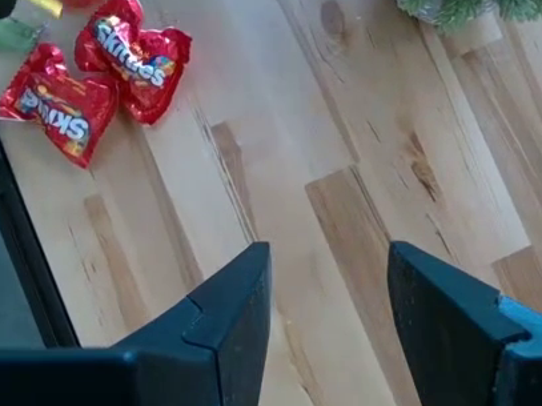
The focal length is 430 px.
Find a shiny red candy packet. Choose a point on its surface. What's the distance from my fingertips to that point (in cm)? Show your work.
Where the fingertips would meet: pixel (337, 258), depth ≈ 10.9 cm
Shiny red candy packet: pixel (143, 56), depth ≈ 28.7 cm
Ahead = object depth − fingertip depth = 28.7 − 10.9 = 17.8 cm
Right of the fingertips ≈ -11.3 cm
Down from the fingertips ≈ -10.4 cm
Distance = √(ahead² + right² + down²) = √(17.8² + (-11.3)² + (-10.4)²) = 23.5 cm
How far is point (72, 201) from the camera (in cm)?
29.8
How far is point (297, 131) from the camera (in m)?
0.30
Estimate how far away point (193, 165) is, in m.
0.30
